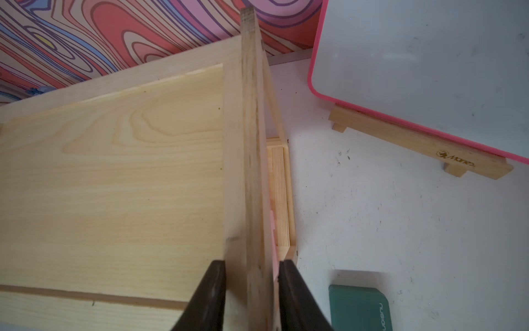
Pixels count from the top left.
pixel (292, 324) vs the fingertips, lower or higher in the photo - Lower
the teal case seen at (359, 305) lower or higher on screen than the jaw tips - Lower
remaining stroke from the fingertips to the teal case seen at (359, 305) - 3.0 inches
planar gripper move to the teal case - Right by 5.2 inches; down by 6.5 inches
